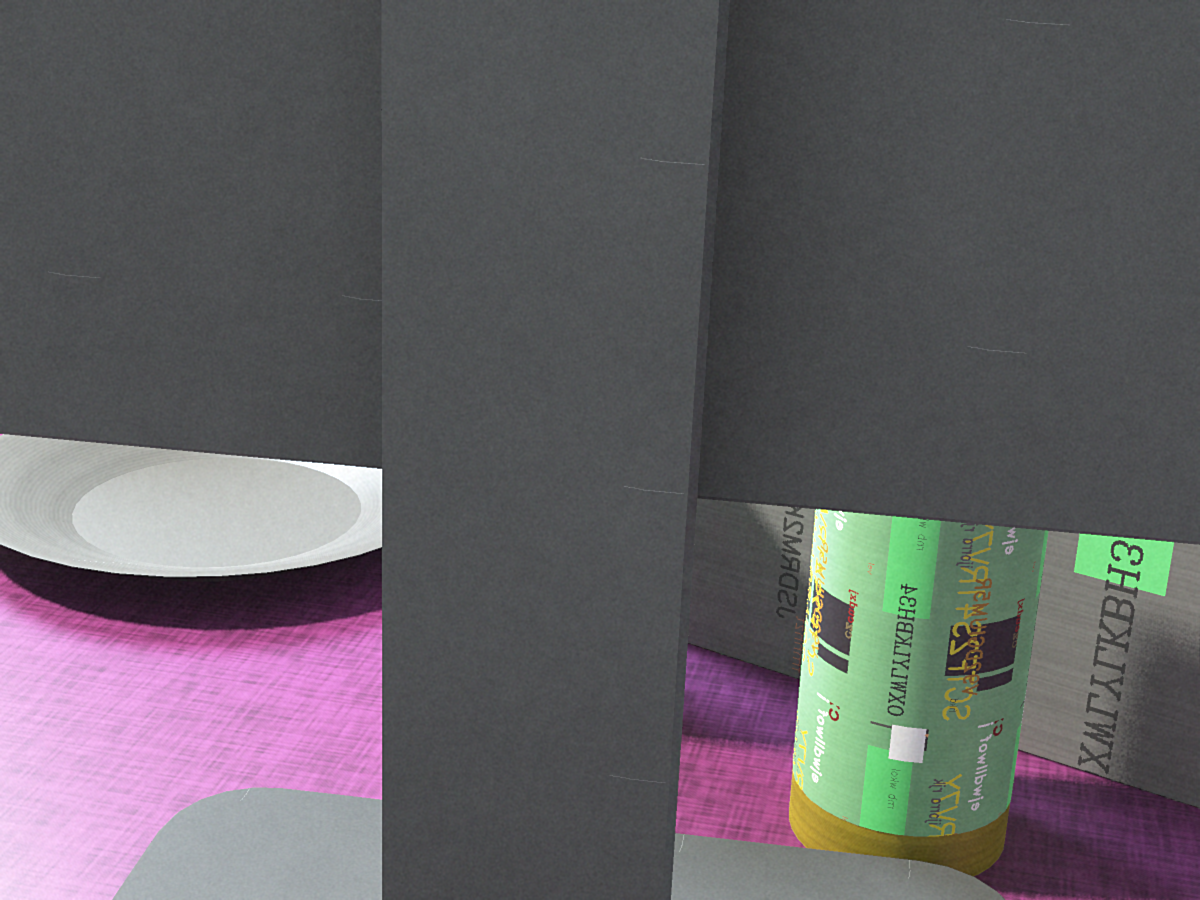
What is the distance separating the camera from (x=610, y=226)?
0.304m

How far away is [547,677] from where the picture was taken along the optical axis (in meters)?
0.336

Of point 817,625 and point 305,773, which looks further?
point 305,773

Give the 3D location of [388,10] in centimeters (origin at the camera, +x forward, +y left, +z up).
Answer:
(29.7, 3.5, 7.2)

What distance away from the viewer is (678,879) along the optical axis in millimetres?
455

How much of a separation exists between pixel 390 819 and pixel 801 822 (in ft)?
0.559

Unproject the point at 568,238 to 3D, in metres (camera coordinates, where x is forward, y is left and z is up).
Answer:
(0.306, 0.005, 0.036)

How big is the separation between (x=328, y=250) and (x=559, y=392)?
0.057m

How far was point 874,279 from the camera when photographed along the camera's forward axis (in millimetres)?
328

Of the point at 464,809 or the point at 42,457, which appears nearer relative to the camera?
the point at 464,809

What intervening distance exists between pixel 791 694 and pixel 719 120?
29.1 centimetres

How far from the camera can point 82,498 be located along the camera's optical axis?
26.89 inches

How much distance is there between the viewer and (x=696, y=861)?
0.463 m

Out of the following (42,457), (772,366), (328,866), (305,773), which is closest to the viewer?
(772,366)

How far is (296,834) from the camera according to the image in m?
0.467

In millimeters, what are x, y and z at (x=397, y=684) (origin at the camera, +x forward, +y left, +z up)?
(341, 38, -44)

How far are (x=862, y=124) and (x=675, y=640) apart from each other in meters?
0.098

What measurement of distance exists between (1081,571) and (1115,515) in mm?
184

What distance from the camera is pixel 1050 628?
525mm

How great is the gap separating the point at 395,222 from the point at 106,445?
1.440ft

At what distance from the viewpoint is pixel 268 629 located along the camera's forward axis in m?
0.597

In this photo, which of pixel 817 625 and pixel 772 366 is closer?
pixel 772 366

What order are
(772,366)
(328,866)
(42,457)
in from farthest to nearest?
(42,457)
(328,866)
(772,366)
